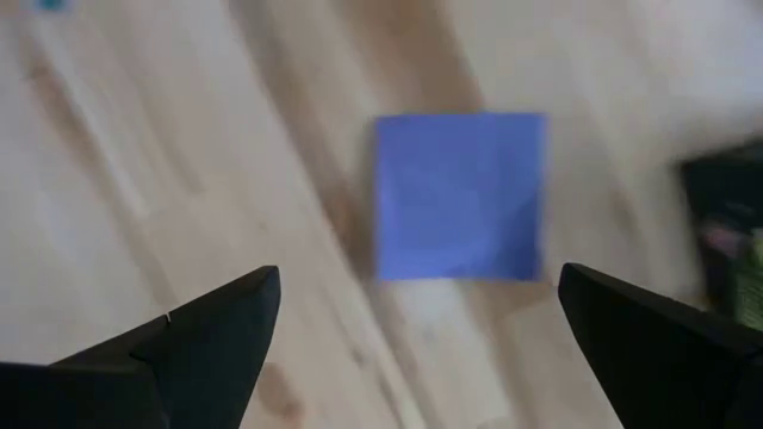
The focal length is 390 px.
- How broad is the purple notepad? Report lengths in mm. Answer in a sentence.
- It measures about 74 millimeters.
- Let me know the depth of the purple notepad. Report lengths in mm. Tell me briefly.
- Maybe 175 millimeters.
